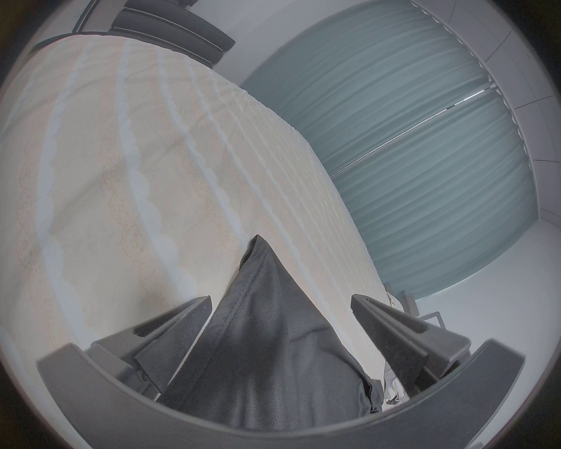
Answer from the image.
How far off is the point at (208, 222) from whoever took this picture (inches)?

about 5.3 in

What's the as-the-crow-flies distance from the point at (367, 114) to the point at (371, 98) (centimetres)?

about 18.3 cm

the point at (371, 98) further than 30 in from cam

yes

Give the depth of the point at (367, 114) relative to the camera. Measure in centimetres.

about 108.1 cm

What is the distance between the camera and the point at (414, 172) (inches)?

about 40.9 in

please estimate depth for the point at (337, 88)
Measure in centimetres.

about 111.2 cm

